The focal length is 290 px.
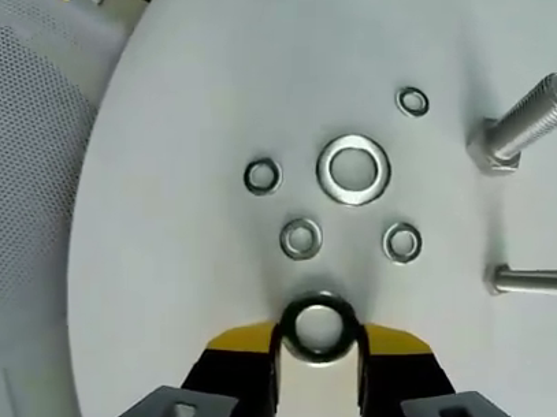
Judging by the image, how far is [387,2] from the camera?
15.6 cm

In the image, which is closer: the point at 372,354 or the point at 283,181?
the point at 372,354

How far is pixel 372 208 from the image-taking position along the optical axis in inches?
5.19

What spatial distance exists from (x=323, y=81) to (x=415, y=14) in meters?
0.093

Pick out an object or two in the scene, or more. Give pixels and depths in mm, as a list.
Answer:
- small bolt [538, 280]: 77 mm
- large bolt [524, 125]: 85 mm

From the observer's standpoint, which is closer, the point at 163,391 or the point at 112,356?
the point at 163,391

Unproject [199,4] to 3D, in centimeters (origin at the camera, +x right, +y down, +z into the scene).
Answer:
(-6.7, -15.7, 18.0)

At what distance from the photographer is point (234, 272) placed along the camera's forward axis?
0.447 ft

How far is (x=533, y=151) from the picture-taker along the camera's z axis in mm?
122

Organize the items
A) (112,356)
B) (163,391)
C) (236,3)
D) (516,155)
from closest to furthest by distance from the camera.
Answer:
(163,391), (516,155), (112,356), (236,3)

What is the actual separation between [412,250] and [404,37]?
0.132 meters

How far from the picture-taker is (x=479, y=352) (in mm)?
108

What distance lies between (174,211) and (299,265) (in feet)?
0.232

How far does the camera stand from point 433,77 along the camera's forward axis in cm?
14.0

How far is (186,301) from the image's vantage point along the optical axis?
137 millimetres

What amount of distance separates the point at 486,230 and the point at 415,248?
0.042 metres

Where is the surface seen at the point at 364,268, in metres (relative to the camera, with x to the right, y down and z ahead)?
(0.039, 0.028, 0.127)

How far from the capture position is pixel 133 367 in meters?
0.135
